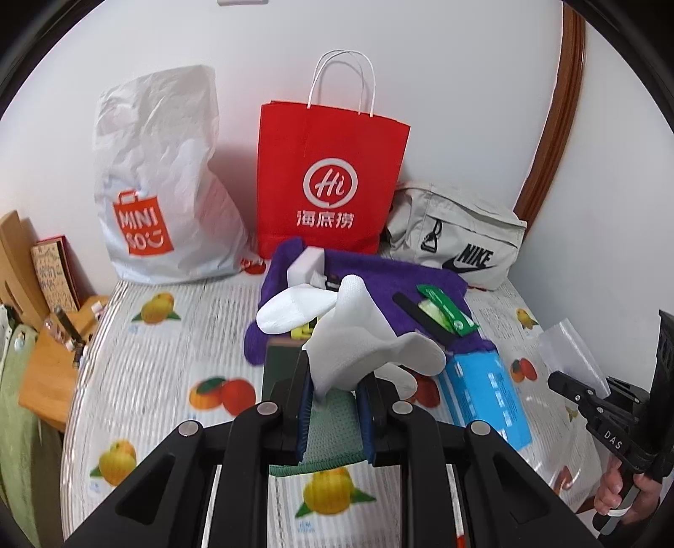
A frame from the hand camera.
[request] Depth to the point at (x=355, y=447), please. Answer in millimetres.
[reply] The point at (x=355, y=447) sits about 96 mm away.
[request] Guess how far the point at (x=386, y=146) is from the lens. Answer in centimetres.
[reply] Its depth is about 34.8 cm.
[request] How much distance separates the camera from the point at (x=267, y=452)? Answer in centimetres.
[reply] About 6.6 cm.
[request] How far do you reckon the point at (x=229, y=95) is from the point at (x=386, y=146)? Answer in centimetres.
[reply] ~29.0 cm
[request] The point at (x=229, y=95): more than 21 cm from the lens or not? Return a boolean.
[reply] True
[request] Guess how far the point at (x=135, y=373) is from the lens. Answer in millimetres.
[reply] Maybe 257 mm.
